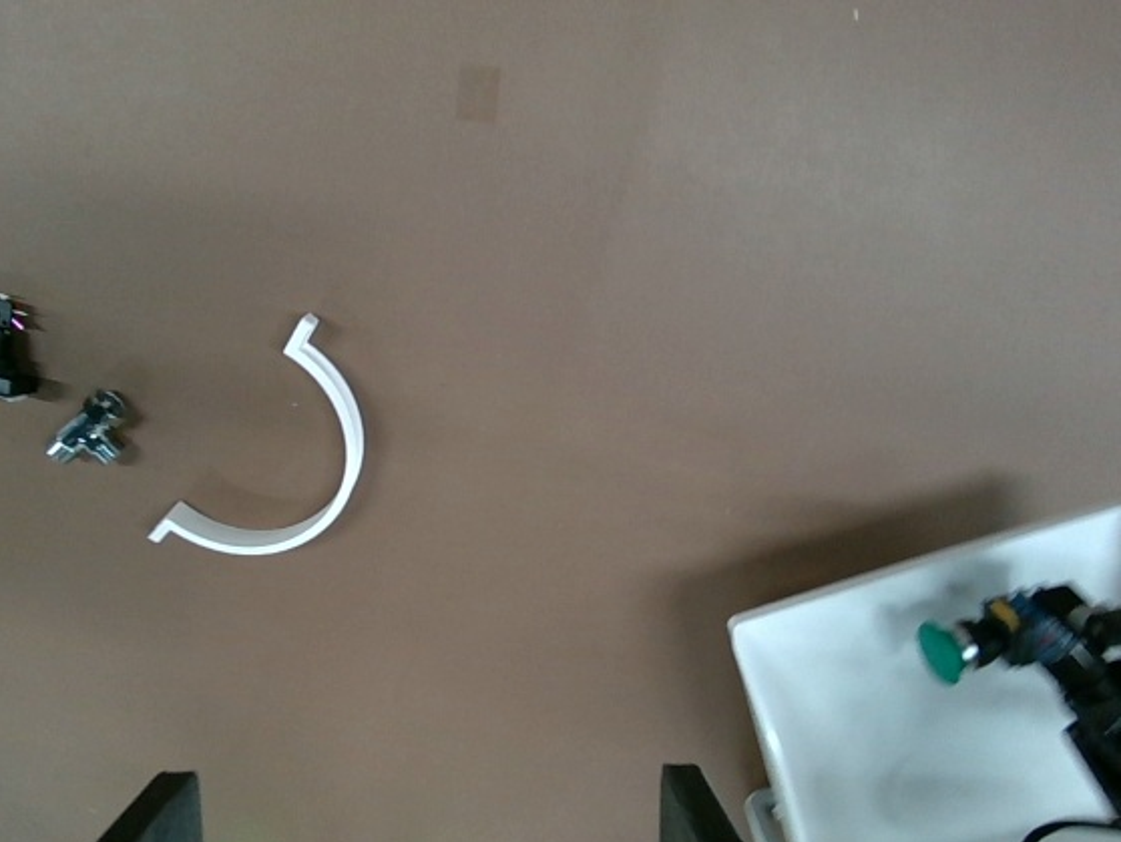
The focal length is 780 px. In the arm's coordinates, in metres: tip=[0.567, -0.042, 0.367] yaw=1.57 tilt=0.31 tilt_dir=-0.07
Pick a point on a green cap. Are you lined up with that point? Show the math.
Green cap: at (939, 650)
Where the gripper would land: (478, 364)
Gap right in the image ≈ 0.278 m
Gap up in the image ≈ -0.154 m
Image right, in the arm's axes = (cos(yaw), sin(yaw)) = (cos(1.57), sin(1.57)) = (0.001, 1.000)
Image up, in the arm's axes = (-sin(yaw), cos(yaw)) = (-1.000, 0.001)
Move = gap right × image right + gap up × image up = 0.278 × (0.001, 1.000) + (-0.154) × (-1.000, 0.001) = (0.154, 0.278) m
Target = tip + move = (0.567, -0.042) + (0.154, 0.278) = (0.721, 0.236) m
Length of the move = √(0.154² + 0.278²) = 0.318 m
Lined up (within 0.02 m)? 0.318 ≥ 0.02, so no
